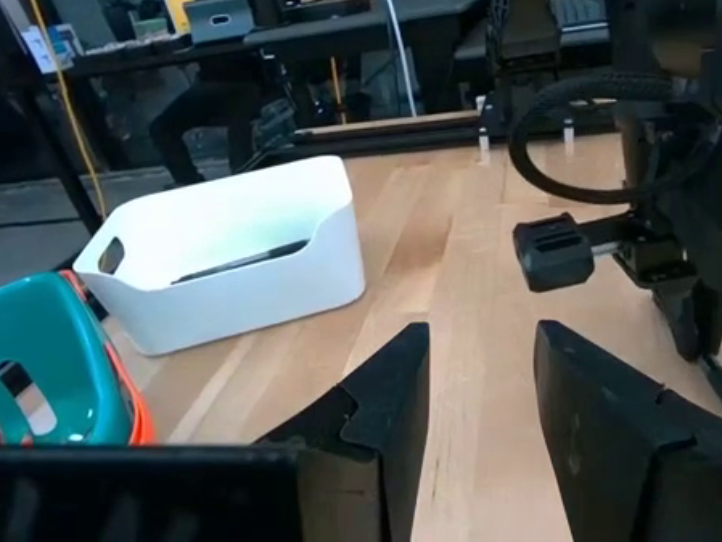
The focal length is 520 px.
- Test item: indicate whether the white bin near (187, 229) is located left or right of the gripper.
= left
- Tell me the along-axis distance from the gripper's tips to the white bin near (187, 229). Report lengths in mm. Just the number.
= 355
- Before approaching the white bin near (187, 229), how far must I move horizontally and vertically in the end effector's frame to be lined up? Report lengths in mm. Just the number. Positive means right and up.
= -238, -80
